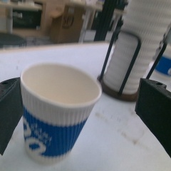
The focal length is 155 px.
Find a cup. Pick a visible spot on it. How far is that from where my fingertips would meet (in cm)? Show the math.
Where the fingertips would meet: at (79, 93), depth ≈ 11.2 cm
Cup: at (58, 114), depth ≈ 12.3 cm
Forward = object depth − fingertip depth = 12.3 − 11.2 = 1.1 cm
Right of the fingertips ≈ -1.6 cm
Down from the fingertips ≈ 1.7 cm
Total distance = √(forward² + right² + down²) = √(1.1² + (-1.6)² + 1.7²) = 2.6 cm
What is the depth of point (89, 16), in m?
2.22
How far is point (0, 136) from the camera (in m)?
0.07
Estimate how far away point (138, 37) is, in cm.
25.8
